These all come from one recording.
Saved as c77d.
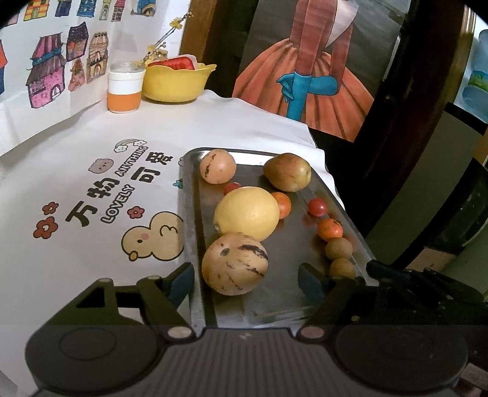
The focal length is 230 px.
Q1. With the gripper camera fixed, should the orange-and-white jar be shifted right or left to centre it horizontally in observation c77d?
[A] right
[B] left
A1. A

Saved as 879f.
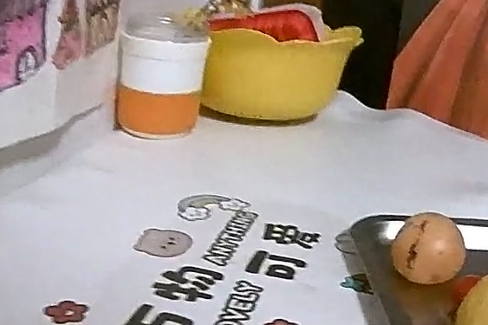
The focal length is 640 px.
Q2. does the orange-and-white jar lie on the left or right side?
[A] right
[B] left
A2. B

